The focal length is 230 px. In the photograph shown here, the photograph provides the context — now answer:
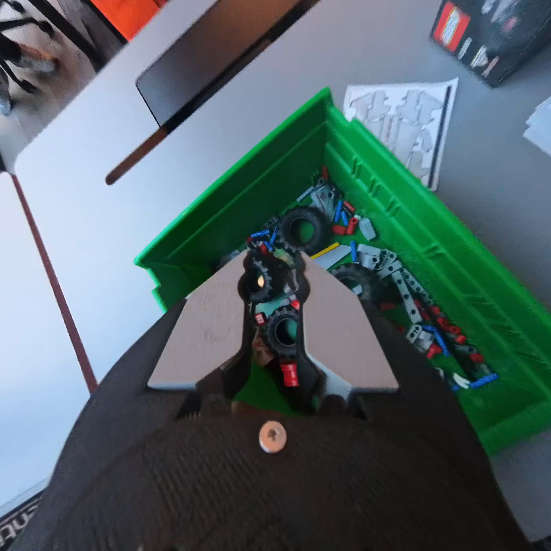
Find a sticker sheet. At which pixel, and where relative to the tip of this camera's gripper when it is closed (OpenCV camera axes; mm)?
(402,131), offset (139, -142, 100)

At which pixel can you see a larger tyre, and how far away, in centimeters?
[302,230], 26.9 centimeters

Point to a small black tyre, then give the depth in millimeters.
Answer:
(260,282), 250 millimeters

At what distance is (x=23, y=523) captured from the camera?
0.718 ft

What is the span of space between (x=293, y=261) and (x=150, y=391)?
220 millimetres

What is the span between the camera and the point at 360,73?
26.7cm

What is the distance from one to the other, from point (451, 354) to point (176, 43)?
1.741 ft

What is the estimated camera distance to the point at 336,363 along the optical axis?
0.228ft

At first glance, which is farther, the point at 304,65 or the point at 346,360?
the point at 304,65

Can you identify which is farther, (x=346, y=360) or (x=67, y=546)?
(x=346, y=360)

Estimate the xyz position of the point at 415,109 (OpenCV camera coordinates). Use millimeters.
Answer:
(151, -179, 250)

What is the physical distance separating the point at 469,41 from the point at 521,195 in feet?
0.507

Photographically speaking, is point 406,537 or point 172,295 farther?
point 172,295

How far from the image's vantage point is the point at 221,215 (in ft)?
0.720

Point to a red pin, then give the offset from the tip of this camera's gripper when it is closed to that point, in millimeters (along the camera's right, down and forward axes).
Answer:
(289,372), offset (15, 113, 80)

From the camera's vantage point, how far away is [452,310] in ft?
0.693

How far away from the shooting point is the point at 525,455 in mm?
209

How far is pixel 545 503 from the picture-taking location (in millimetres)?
203

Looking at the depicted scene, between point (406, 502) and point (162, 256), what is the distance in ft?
0.750

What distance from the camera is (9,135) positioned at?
1639 mm

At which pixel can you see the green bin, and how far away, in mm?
[441,268], 186 mm

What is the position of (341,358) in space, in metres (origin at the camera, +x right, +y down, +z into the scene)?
(0.020, 0.025, 0.071)
